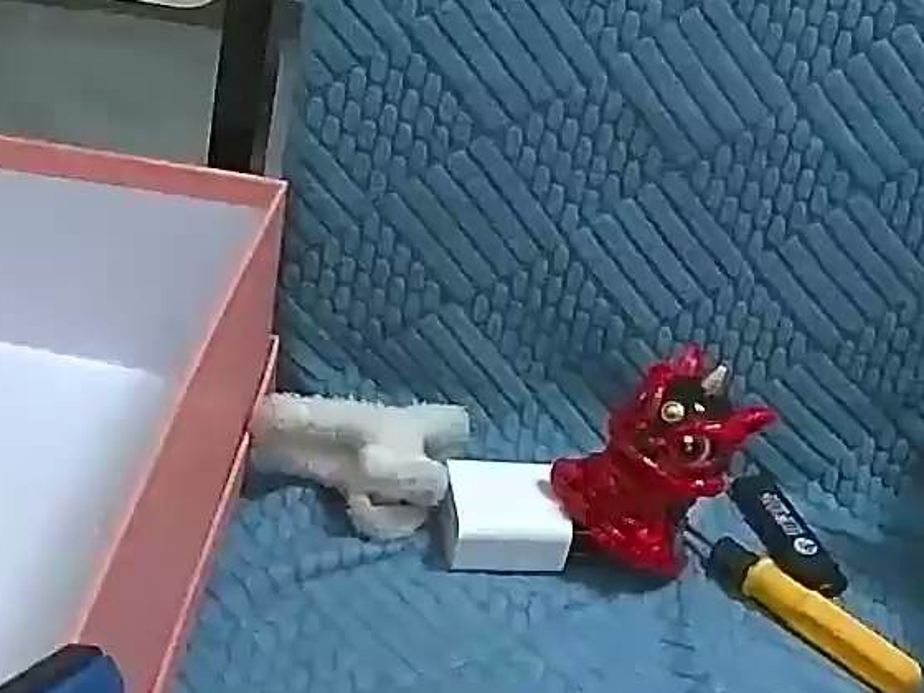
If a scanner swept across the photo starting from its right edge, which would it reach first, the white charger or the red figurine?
the red figurine

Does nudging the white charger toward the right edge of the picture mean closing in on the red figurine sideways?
yes

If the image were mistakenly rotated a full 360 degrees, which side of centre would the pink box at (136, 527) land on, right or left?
left

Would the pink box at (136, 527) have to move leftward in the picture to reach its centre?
no

